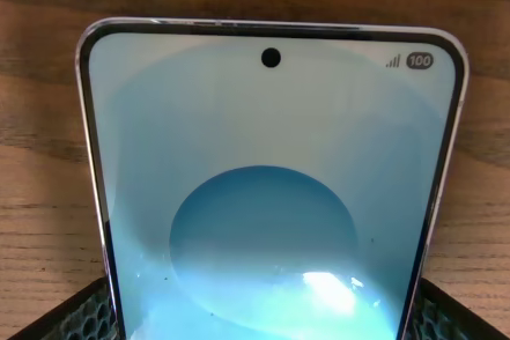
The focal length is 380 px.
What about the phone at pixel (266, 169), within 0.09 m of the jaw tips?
yes
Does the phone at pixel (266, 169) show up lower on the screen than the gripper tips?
no
